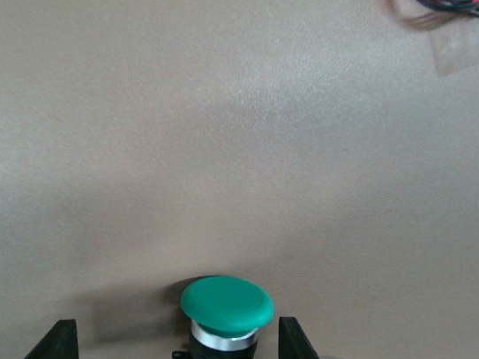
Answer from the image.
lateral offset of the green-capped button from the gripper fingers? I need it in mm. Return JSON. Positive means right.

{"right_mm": 22}

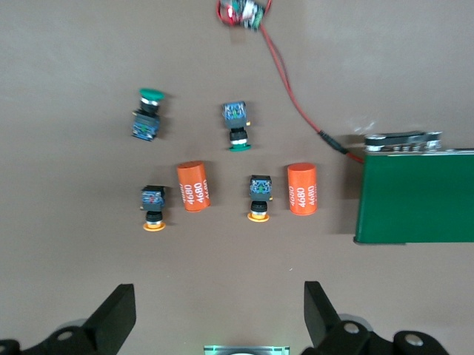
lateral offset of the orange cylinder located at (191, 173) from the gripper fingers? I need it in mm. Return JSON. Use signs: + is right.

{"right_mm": -69}

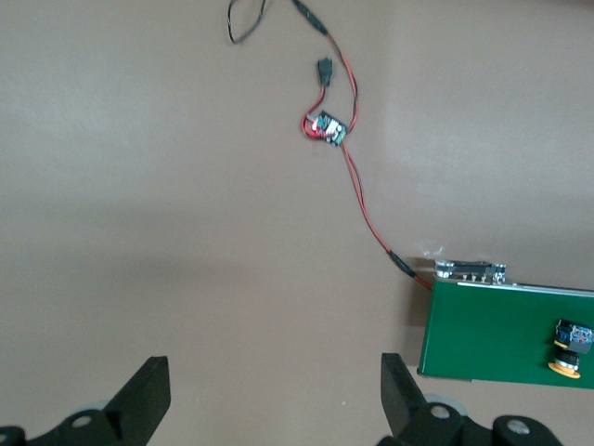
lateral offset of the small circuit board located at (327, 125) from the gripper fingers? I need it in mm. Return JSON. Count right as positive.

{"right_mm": 51}

